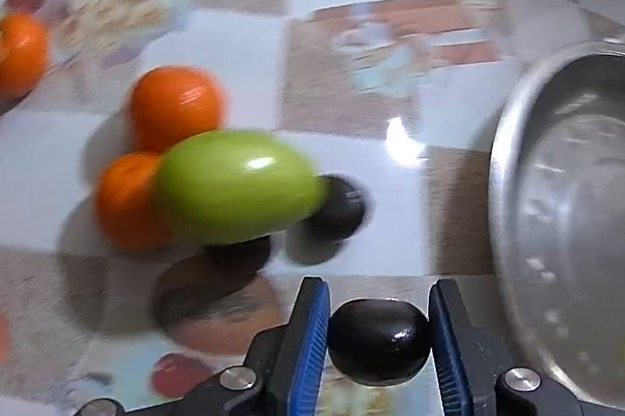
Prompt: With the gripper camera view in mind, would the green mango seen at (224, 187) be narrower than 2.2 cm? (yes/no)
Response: no

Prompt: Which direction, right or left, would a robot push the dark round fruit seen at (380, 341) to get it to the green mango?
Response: left

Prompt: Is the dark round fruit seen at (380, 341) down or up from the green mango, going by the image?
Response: down

